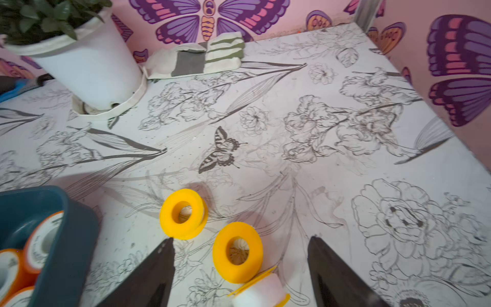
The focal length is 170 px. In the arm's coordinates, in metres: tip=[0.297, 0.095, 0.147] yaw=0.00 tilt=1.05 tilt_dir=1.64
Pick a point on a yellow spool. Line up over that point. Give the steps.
Yellow spool: at (237, 252)
Spot straight below the gripper: (254, 260)
Error right in the picture: about -0.023 m
Error up in the picture: about 0.009 m
Picture right, in the arm's axes = (cos(yaw), sin(yaw)) = (cos(0.00), sin(0.00)) = (1.000, 0.000)
Picture up, in the arm's axes = (-sin(yaw), cos(yaw)) = (0.000, 1.000)
Move = error right * picture right + error up * picture up = -0.023 * (1.000, 0.000) + 0.009 * (0.000, 1.000) = (-0.023, 0.009) m
Goal = tip + move = (0.297, 0.095) + (-0.023, 0.009) = (0.274, 0.104) m
Distance to move = sqrt((-0.023)^2 + 0.009^2) = 0.025 m
Lined up already (within 0.02 m)? 0.025 >= 0.02, so no
